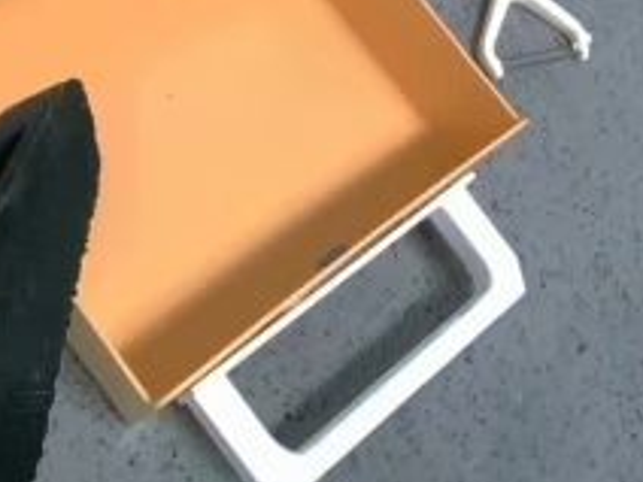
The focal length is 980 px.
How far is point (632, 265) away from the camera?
482mm

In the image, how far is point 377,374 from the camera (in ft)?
1.397

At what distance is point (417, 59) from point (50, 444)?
22.1 centimetres

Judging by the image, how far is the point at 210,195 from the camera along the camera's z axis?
0.425 metres

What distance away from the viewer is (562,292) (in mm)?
465

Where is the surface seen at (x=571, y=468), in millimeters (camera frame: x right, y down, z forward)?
(112, 101, 440)

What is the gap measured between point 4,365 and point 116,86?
1.125 feet

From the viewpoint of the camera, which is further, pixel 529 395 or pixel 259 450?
pixel 529 395

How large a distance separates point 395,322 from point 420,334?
1.2 centimetres

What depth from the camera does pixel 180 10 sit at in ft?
1.451

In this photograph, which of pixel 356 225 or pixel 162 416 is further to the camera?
pixel 356 225

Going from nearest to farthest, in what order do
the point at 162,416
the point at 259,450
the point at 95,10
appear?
the point at 259,450
the point at 162,416
the point at 95,10

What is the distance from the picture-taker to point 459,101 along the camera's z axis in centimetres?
43.2

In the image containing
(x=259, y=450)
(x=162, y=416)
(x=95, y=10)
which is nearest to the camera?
(x=259, y=450)

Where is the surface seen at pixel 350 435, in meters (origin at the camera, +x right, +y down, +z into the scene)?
(0.012, 0.072, 0.376)

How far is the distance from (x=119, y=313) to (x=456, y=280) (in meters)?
0.151

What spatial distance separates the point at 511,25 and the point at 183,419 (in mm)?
259

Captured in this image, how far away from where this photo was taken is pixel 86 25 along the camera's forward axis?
0.424 metres

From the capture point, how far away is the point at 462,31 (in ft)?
1.615

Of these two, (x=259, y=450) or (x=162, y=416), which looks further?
(x=162, y=416)

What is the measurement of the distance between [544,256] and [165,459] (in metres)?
0.199

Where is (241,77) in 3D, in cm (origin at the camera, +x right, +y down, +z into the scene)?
(-3.6, -7.5, 44.4)

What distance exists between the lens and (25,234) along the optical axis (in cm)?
10.0
